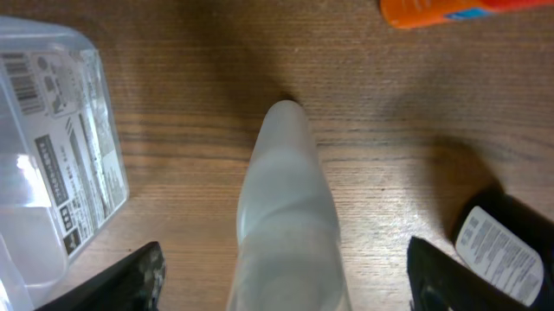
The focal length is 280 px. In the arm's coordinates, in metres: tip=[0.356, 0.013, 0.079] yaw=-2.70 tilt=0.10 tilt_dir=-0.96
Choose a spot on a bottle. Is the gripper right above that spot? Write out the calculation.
Bottle: at (503, 237)
Where the gripper would land: (277, 163)
Error right in the picture ≈ 0.122 m
Error up in the picture ≈ -0.027 m
Picture right, in the arm's axes = (cos(yaw), sin(yaw)) = (cos(-2.70), sin(-2.70)) = (-0.904, -0.427)
Picture up, in the arm's axes = (-sin(yaw), cos(yaw)) = (0.427, -0.904)
Move = error right × picture right + error up × picture up = 0.122 × (-0.904, -0.427) + (-0.027) × (0.427, -0.904) = (-0.122, -0.028) m
Target = tip + move = (0.356, 0.013) + (-0.122, -0.028) = (0.234, -0.015) m
Length of the move = √((-0.122)² + (-0.028)²) = 0.125 m
Lined up (within 0.02 m)? 0.125 ≥ 0.02, so no
